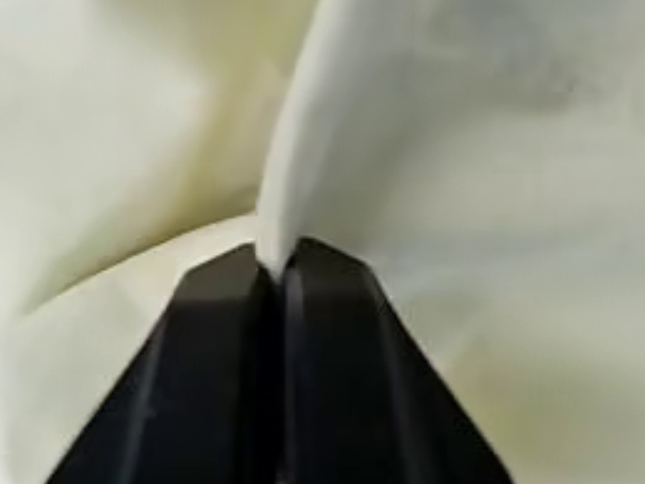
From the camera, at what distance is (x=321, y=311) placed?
0.074 meters

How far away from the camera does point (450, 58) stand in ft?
0.306

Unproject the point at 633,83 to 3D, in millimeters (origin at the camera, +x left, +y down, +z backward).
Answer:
(-40, -21, -97)

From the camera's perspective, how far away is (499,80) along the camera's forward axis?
0.314ft

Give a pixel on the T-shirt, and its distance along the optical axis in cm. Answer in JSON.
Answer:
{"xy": [534, 93], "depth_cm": 9.7}

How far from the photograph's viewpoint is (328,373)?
69 millimetres

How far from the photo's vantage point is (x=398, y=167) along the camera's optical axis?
0.094 m

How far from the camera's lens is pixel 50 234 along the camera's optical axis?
0.116m

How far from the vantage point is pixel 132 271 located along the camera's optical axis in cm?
11.0

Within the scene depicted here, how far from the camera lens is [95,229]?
114 millimetres
